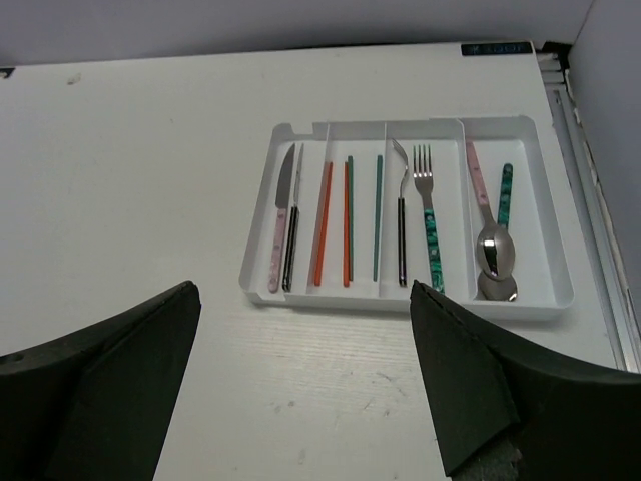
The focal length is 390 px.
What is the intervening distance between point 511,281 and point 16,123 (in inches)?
33.74

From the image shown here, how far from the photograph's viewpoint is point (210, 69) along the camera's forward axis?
70.8 cm

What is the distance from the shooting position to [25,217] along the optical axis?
1.943 ft

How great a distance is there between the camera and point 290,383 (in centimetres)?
42.3

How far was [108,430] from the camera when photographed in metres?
0.086

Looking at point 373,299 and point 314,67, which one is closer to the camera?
point 373,299

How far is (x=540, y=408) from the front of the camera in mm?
61

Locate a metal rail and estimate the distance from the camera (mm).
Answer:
[591, 200], 508 mm

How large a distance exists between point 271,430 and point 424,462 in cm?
15.3

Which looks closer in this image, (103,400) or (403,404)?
(103,400)

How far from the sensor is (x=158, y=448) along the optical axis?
11.3 centimetres

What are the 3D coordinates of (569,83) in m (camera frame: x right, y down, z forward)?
(0.398, -0.261, 0.621)

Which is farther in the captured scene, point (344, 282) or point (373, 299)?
point (344, 282)

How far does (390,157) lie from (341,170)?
7.1cm

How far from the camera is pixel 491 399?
0.259 ft

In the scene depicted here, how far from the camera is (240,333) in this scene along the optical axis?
0.459m

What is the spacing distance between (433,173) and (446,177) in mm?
18

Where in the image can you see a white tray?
(405, 302)

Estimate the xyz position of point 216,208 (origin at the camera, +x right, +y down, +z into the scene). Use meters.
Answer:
(-0.146, -0.053, 0.552)
